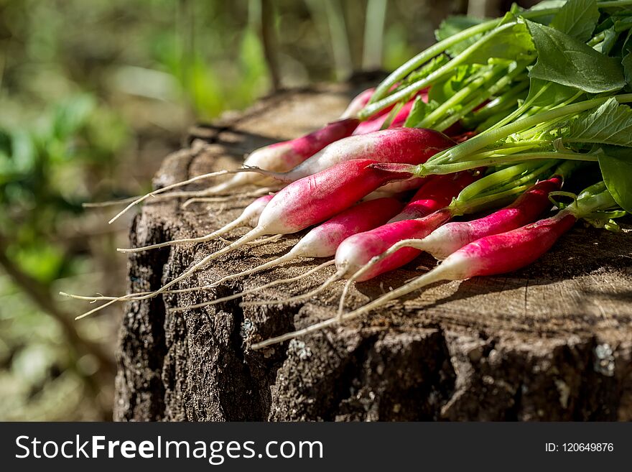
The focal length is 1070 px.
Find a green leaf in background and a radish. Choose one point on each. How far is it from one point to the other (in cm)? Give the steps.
Green leaf in background: at (573, 62), depth ≈ 46.4 cm
Radish: at (487, 256), depth ≈ 43.4 cm
Difference across the image ≈ 9.3 cm
Depth difference = 46.4 − 43.4 = 3.0 cm
Straight-line distance = √(difference across the image² + depth difference²) = √(9.3² + 3.0²) = 9.8 cm
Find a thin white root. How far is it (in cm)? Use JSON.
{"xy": [363, 309], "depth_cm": 40.6}
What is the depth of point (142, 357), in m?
0.535
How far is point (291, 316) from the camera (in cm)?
42.8
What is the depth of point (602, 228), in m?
0.482
